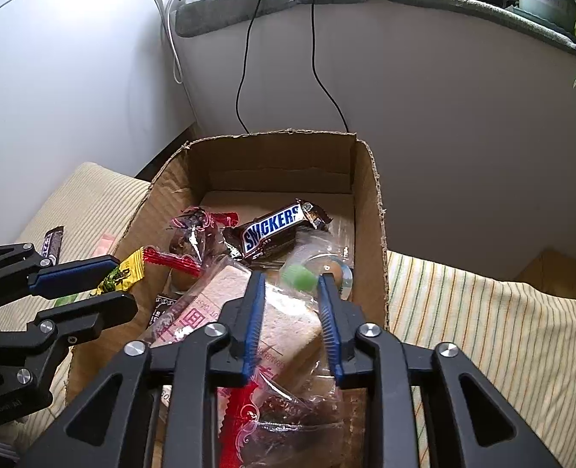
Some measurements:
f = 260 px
1. What distance separates the spot at pixel (200, 106) from the camera?
about 57.5 cm
2. What distance separates the bread packet at pixel (219, 294) from the camera?
about 15.7 cm
3. What distance separates the spot at pixel (413, 89) from the camera?
about 34.2 cm
4. What distance separates the spot at pixel (239, 293) from the camera?
about 15.8 cm
5. What distance separates the cardboard box at pixel (373, 183) from the camera?
about 16.8 cm
6. What distance separates the spot at pixel (465, 312) from the camera?
about 16.0 cm
